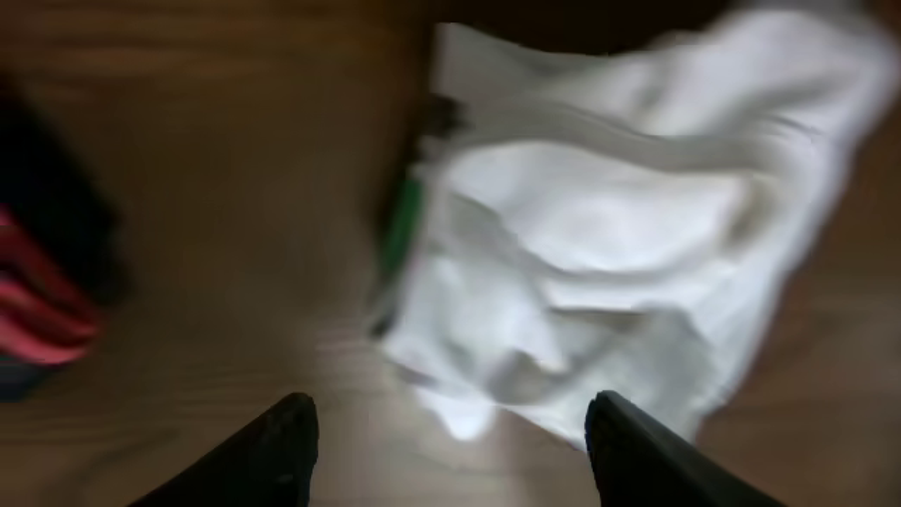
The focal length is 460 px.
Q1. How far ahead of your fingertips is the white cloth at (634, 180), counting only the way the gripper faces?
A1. 8.5 centimetres

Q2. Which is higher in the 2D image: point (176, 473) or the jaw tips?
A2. the jaw tips

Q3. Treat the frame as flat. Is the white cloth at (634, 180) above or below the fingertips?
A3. above

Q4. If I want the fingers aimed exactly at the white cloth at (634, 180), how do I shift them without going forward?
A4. 6.4 centimetres to the right; 2.5 centimetres up

